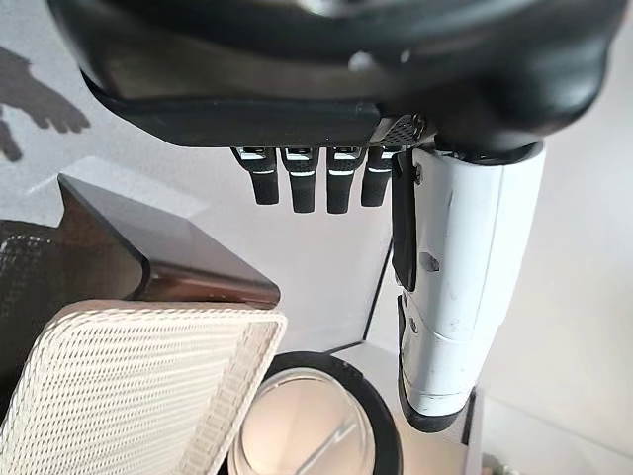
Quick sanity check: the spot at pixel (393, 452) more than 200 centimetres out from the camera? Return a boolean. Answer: false
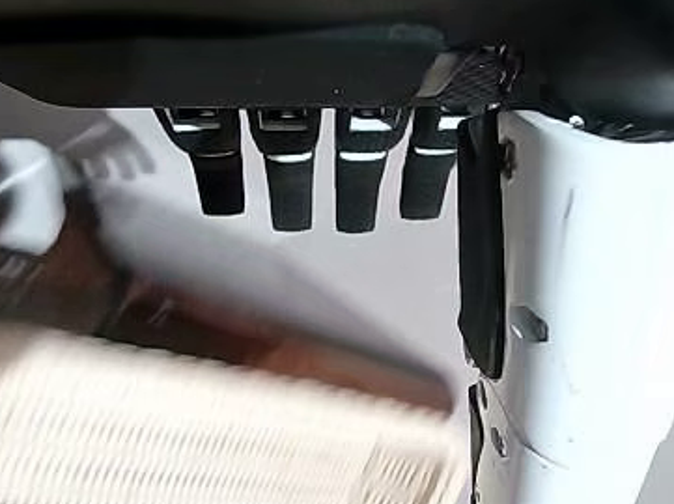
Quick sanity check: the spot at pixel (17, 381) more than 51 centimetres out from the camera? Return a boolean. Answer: false
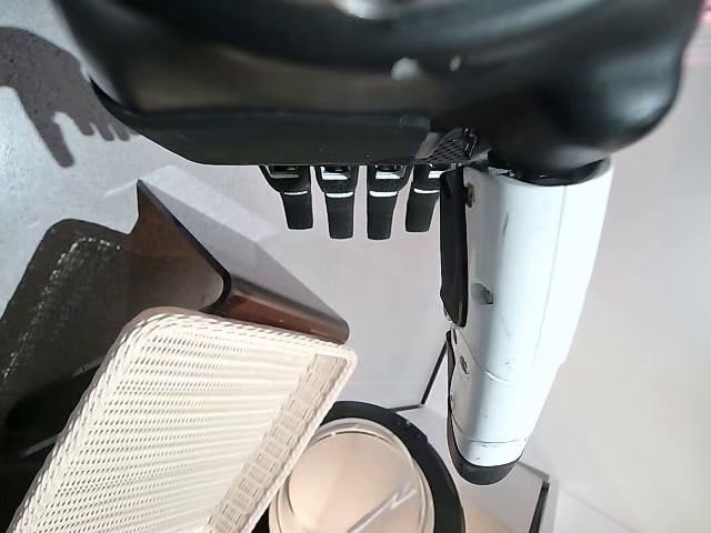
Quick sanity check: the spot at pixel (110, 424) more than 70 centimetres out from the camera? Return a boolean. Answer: false
